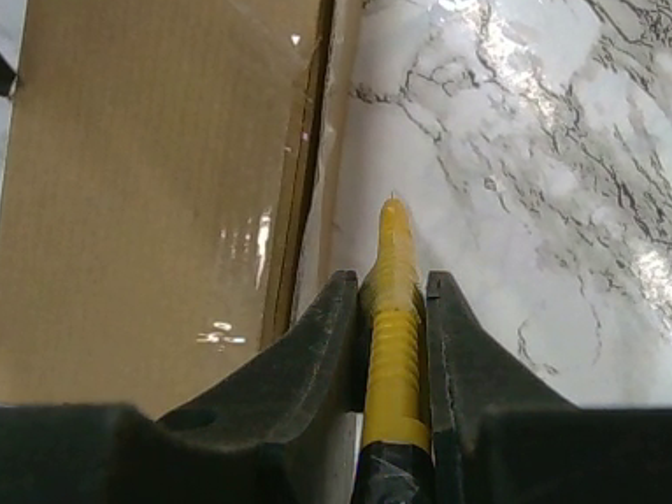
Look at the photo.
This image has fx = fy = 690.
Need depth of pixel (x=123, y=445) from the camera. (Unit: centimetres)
The depth is 4.0 cm.
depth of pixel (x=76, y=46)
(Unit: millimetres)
Roughly 216 mm from the viewpoint.
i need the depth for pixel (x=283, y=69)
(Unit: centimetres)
Depth: 19.8 cm.
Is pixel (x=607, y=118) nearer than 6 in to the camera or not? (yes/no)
No.
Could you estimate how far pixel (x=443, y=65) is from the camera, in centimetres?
23.6 cm or so.
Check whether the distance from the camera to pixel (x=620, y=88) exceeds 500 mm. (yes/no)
No.
